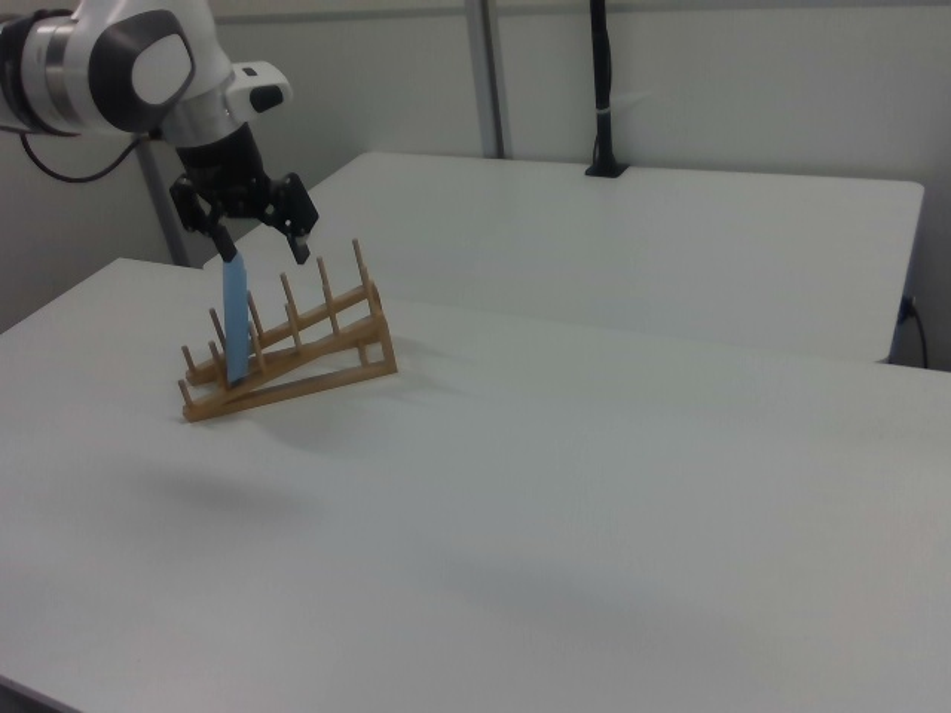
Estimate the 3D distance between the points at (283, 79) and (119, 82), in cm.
18.8
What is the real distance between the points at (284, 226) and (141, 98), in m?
0.233
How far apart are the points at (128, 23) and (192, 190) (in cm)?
24.0
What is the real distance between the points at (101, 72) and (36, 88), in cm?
6.6
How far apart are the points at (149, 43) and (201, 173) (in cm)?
16.9
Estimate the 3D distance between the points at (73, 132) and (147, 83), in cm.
9.0
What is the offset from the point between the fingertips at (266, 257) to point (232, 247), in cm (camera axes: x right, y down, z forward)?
-4.1, -1.3, 1.2
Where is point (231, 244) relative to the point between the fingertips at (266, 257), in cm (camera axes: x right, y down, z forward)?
-4.2, -1.6, 0.9
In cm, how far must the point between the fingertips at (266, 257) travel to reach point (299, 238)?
6.6
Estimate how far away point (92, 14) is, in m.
0.729
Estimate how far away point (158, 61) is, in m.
0.746
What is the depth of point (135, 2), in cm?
74.5
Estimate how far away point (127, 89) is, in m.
0.728
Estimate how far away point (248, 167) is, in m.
0.901
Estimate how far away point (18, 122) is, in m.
0.773
